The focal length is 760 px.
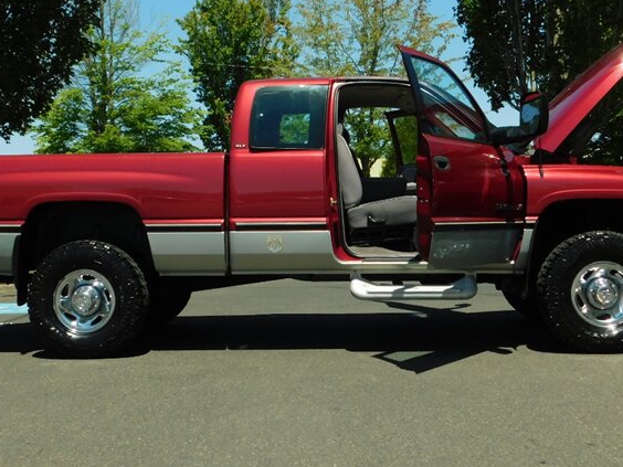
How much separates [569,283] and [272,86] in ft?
8.95

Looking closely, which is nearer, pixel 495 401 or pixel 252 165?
pixel 495 401

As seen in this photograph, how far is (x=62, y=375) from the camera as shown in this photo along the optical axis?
17.6 ft

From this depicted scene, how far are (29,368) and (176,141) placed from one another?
23.0 m

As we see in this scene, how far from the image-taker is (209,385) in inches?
198

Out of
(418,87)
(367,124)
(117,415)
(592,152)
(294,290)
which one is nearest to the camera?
(117,415)

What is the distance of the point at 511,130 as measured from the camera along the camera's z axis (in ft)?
17.9

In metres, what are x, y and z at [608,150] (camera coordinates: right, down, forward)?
(8.97, -2.52, 23.15)

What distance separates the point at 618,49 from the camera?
6026mm

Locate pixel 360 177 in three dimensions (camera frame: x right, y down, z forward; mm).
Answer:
(431, -495, 6668)

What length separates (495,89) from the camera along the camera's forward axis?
869 inches

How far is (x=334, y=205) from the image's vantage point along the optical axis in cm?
577

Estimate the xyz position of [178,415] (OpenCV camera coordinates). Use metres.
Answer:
(-0.75, 1.03, 4.35)

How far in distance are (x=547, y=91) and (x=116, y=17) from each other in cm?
1643

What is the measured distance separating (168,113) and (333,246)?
2308cm

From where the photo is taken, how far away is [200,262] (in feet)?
19.2

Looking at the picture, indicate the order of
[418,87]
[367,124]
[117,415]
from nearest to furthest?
1. [117,415]
2. [418,87]
3. [367,124]

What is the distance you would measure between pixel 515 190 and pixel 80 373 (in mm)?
3433

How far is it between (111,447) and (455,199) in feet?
9.69

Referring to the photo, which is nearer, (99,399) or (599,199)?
(99,399)

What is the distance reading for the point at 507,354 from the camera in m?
5.82

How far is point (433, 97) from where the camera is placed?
18.3 feet

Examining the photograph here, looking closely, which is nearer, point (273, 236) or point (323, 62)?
point (273, 236)
